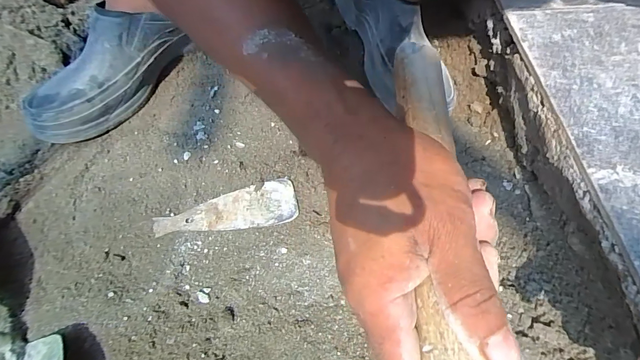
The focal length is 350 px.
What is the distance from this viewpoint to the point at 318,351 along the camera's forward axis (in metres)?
0.276

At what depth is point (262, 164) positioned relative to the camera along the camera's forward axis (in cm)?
35.2

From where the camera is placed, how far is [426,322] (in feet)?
0.482

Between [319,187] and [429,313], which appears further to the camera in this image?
[319,187]

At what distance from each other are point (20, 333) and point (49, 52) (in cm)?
33.5

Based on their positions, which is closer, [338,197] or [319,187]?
[338,197]

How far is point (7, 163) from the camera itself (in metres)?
0.400

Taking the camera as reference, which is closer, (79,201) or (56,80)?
(79,201)

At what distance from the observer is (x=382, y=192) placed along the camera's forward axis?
142 millimetres

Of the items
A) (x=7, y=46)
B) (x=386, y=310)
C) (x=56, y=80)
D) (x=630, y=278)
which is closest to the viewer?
(x=386, y=310)

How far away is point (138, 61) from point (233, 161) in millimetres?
165

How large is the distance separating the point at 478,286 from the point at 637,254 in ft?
0.582

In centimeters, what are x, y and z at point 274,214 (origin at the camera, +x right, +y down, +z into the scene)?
(-4.4, 3.4, 33.6)

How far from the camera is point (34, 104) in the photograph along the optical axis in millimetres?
364

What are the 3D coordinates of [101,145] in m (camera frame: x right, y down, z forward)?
(-0.246, -0.039, 0.389)

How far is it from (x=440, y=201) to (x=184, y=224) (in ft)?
0.874

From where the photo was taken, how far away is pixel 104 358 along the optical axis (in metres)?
0.278

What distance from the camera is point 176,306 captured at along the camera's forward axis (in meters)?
0.297

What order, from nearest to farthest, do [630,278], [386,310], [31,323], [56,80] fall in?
[386,310] → [630,278] → [31,323] → [56,80]

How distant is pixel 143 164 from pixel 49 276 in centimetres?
13.2

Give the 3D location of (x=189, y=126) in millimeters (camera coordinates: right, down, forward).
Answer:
(-148, -61, 394)

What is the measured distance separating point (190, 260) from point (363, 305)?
22.4 cm

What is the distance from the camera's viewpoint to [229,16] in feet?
0.641
